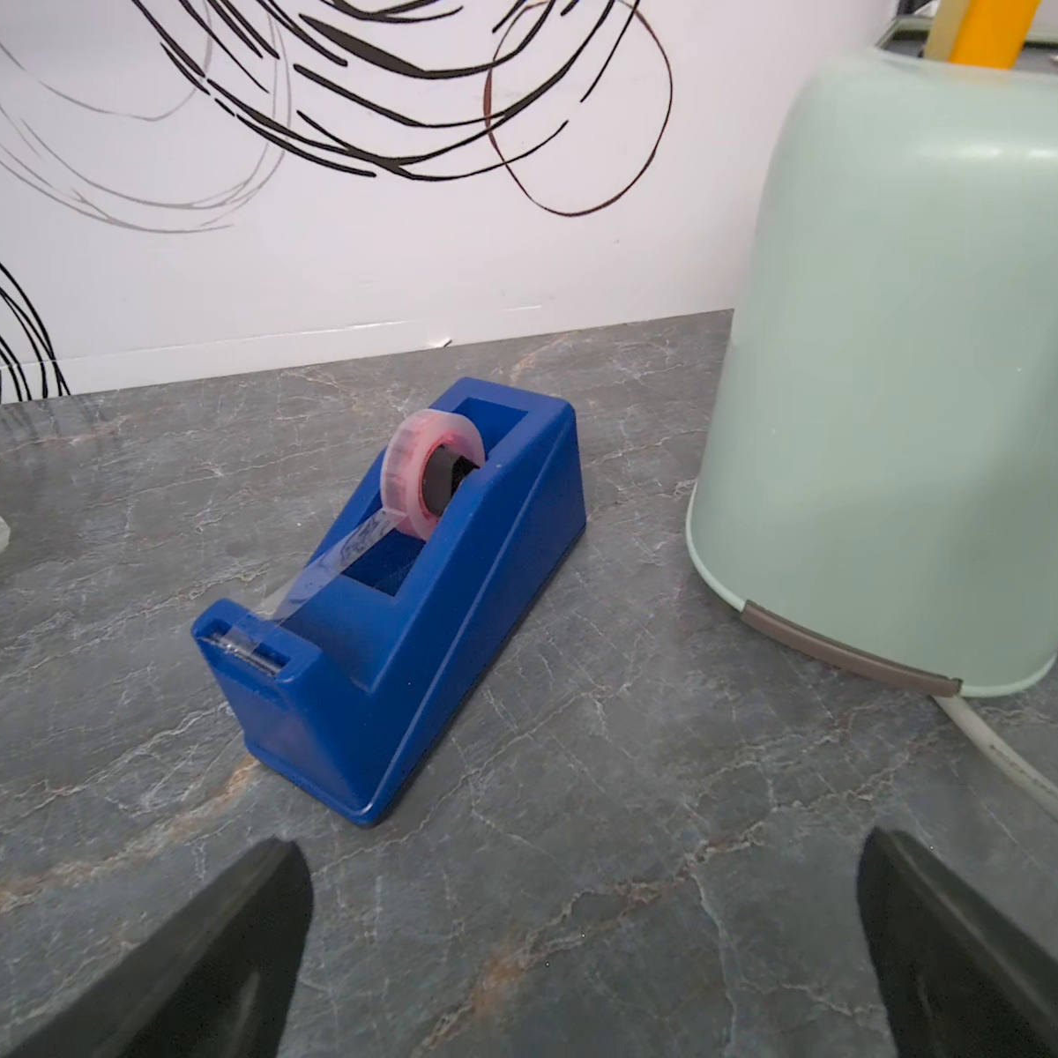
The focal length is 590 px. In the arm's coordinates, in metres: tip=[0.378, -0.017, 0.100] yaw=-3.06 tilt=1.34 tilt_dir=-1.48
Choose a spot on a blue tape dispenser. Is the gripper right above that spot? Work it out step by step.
Blue tape dispenser: pixel (295, 674)
Spot straight below the gripper: (607, 1023)
Gap right in the picture ≈ -0.079 m
Gap up in the picture ≈ 0.056 m
Picture right, in the arm's axes = (cos(yaw), sin(yaw)) = (cos(-3.06), sin(-3.06)) = (-0.997, -0.082)
Picture up, in the arm's axes = (-sin(yaw), cos(yaw)) = (0.082, -0.997)
Move = gap right × picture right + gap up × picture up = -0.079 × (-0.997, -0.082) + 0.056 × (0.082, -0.997) = (0.083, -0.049) m
Target = tip + move = (0.378, -0.017) + (0.083, -0.049) = (0.461, -0.066) m
Distance to move = √(0.083² + (-0.049)²) = 0.096 m
Lined up (within 0.02 m)? 0.096 ≥ 0.02, so no
